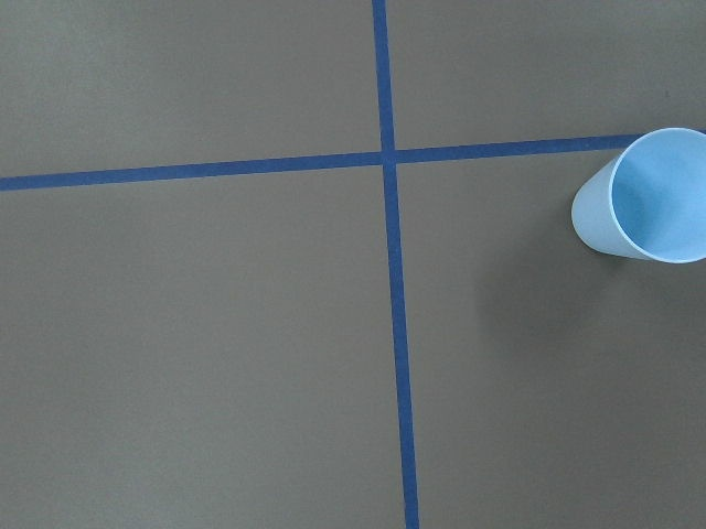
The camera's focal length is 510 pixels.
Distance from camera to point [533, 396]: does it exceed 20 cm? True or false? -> true
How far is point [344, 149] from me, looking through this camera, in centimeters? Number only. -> 38.0
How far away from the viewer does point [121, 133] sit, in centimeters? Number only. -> 38.6
